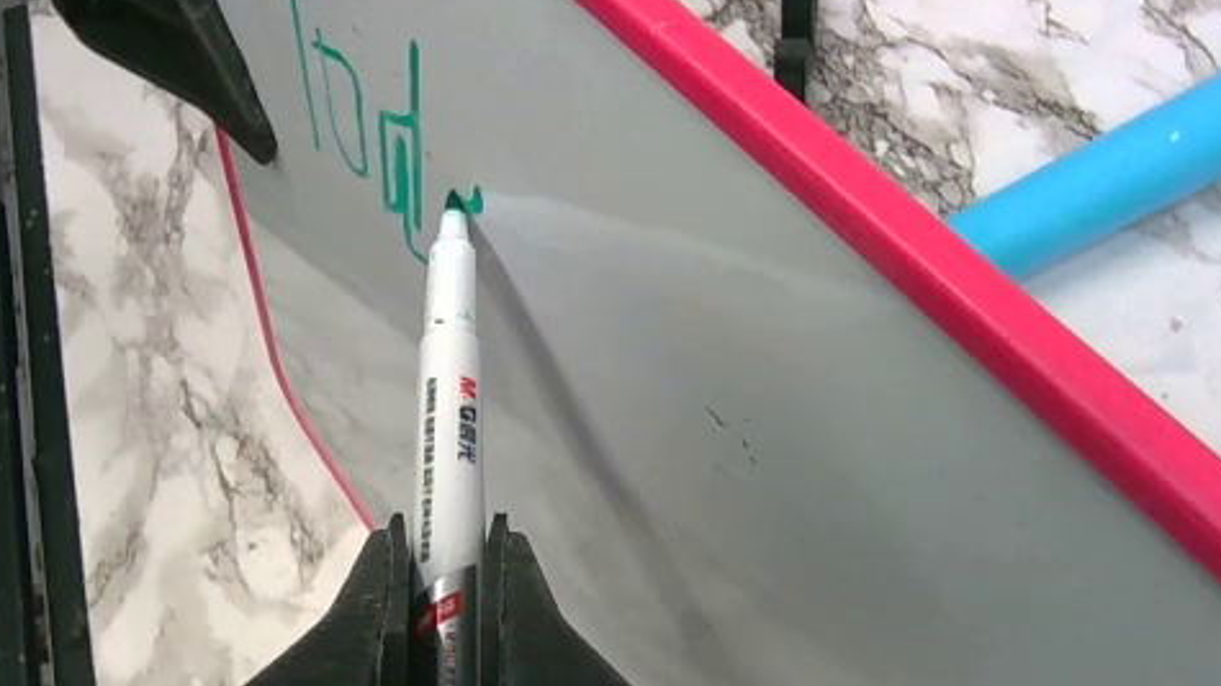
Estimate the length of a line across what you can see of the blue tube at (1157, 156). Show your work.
True span: about 3.2 cm
Endpoints: (1136, 120), (1181, 198)
Apparent span = sqrt((1181 - 1136)^2 + (198 - 120)^2) = 90 px
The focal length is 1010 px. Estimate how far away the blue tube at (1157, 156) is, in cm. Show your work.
Distance = focal length * true span / apparent span = 1010 * 3.2 / 90 = 35.9 cm
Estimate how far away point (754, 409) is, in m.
0.139
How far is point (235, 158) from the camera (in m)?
0.311
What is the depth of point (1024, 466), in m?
0.101
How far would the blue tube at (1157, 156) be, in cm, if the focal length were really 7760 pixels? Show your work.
Distance = focal length * true span / apparent span = 7760 * 3.2 / 90 = 275.9 cm
